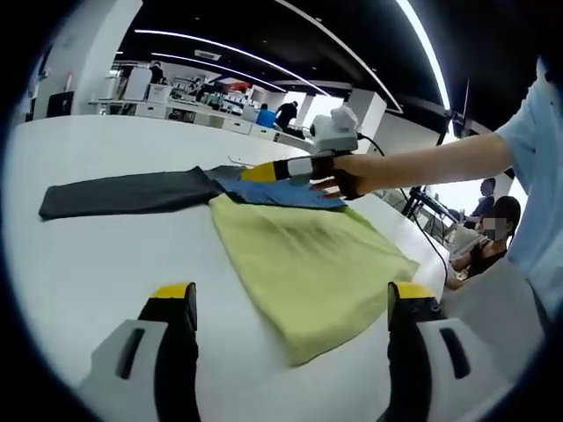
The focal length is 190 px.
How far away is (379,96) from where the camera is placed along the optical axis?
3.594 metres

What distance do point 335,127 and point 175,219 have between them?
0.861ft

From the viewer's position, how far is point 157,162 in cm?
31.6

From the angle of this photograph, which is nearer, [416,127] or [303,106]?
[416,127]

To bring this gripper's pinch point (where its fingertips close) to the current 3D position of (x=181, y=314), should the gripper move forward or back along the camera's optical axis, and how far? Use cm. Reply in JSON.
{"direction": "back", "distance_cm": 5.9}

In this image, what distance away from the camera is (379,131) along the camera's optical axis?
15.227 ft

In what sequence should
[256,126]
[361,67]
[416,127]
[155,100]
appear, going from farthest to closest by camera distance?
[416,127]
[361,67]
[256,126]
[155,100]

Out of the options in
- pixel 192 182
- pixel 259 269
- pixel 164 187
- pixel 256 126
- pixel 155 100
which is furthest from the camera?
pixel 256 126

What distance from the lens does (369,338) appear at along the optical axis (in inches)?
5.88

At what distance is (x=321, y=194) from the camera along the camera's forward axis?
0.489 m

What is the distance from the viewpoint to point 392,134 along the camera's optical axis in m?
4.356

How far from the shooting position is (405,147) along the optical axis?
13.506ft

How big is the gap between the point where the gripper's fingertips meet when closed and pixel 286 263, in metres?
0.094

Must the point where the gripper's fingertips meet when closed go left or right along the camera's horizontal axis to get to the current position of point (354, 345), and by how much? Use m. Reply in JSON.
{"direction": "right", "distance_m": 0.067}

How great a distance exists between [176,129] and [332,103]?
5.789 meters

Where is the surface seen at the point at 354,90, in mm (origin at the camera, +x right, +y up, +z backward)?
(1657, 2959, -3874)

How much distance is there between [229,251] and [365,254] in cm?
23.0

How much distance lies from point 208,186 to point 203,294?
8.48 inches

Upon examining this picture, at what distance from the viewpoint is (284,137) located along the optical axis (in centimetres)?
277.6

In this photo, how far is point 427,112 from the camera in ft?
10.204

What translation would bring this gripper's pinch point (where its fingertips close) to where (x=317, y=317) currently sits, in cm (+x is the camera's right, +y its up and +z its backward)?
(2.9, -5.8, -3.1)

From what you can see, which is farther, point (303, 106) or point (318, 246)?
point (303, 106)

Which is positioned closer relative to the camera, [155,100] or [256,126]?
[155,100]

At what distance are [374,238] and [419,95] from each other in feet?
13.875

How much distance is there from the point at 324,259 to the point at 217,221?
0.513 ft

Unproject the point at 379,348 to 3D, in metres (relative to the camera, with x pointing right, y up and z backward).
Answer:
(0.096, -0.153, -0.137)

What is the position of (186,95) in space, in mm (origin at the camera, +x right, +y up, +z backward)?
(-2965, 3156, -3950)
